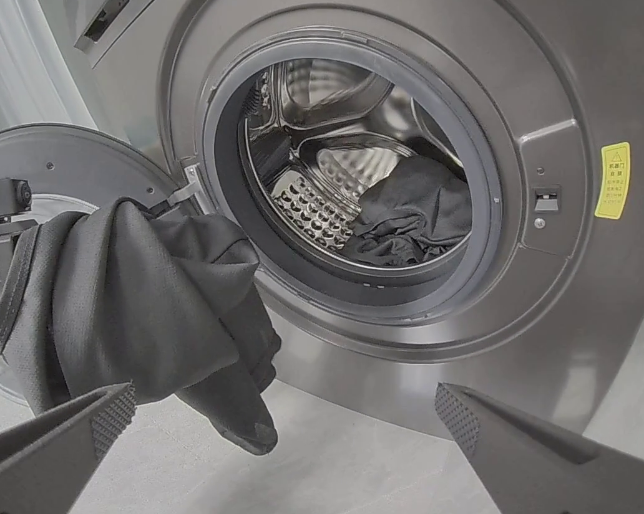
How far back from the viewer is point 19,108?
1206mm

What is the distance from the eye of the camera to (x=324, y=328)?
1.539ft

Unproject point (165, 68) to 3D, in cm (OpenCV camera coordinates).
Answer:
(-16.6, -20.4, 28.9)

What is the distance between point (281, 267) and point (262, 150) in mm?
252

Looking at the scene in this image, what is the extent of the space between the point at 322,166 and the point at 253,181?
0.821 ft

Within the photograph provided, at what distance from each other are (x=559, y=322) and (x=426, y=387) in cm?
21.8

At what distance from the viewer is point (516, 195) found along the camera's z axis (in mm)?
224

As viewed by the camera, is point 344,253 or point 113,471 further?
point 113,471

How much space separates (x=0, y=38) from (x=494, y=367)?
7.167 feet

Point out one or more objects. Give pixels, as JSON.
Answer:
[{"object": "garment", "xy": [129, 313]}]

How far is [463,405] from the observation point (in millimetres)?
90

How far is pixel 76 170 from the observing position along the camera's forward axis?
0.310 meters

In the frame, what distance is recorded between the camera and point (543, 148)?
19.3 centimetres

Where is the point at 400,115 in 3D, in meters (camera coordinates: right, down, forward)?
(0.133, -0.228, 0.497)

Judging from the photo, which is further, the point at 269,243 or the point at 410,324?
the point at 269,243

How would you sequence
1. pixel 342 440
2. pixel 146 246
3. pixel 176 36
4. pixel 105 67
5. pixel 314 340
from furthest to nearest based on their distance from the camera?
pixel 342 440, pixel 314 340, pixel 105 67, pixel 176 36, pixel 146 246

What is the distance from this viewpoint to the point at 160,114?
340mm

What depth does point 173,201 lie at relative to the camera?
382mm
